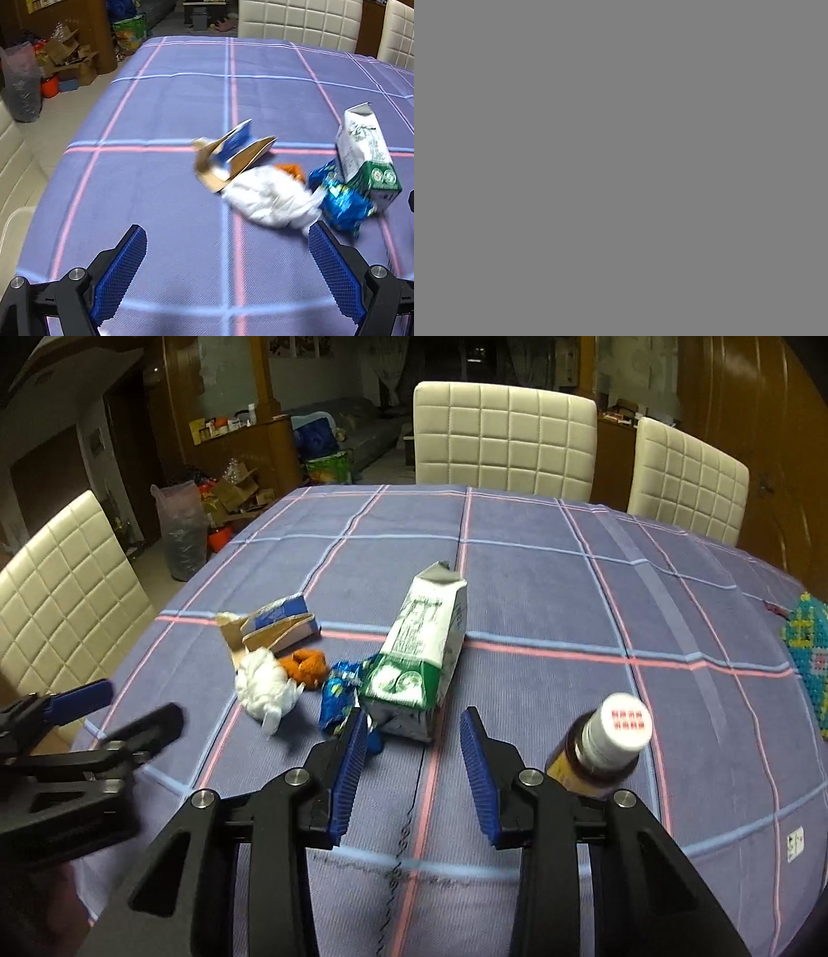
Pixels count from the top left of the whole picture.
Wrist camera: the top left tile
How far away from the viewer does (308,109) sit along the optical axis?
305mm

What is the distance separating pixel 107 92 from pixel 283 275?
35.8cm

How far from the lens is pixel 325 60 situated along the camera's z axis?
0.43 m

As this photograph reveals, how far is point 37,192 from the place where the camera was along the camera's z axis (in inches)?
46.13

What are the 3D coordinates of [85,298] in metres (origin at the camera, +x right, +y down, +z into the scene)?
(-0.044, 0.046, 0.066)

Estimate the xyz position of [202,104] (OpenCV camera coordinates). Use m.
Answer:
(-0.007, -0.086, 0.312)

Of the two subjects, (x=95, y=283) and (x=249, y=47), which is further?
(x=249, y=47)

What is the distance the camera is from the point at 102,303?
6.7 centimetres

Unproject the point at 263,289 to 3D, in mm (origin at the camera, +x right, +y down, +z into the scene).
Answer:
(41, 93, 158)

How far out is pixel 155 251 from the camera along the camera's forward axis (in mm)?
182

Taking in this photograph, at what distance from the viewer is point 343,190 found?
0.17 meters

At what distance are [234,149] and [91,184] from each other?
0.513 feet

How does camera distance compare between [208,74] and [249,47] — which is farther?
[249,47]

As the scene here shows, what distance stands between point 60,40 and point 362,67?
2242 millimetres

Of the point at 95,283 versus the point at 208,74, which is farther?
the point at 208,74

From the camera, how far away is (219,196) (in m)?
0.22

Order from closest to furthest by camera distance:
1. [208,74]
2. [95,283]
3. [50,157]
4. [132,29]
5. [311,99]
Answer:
[95,283] < [311,99] < [208,74] < [50,157] < [132,29]

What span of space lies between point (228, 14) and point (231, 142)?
12.498ft

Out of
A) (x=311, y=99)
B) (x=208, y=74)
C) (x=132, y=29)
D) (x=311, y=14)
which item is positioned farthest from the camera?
(x=132, y=29)

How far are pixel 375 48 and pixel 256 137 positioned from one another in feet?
6.87

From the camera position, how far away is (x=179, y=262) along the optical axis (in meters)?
0.18

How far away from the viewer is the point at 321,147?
253mm
